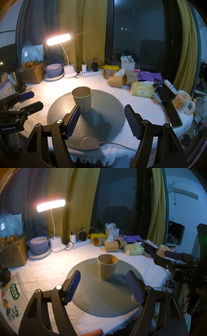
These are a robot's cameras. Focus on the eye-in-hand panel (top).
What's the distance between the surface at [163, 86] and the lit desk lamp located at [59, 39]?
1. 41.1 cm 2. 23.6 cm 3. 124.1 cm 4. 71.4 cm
4

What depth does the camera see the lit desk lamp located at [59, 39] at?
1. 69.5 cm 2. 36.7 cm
2

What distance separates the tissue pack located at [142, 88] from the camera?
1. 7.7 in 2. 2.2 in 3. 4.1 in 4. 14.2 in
4

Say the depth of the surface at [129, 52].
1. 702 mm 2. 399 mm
1

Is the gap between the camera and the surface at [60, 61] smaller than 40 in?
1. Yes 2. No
1

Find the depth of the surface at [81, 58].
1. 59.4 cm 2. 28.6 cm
1

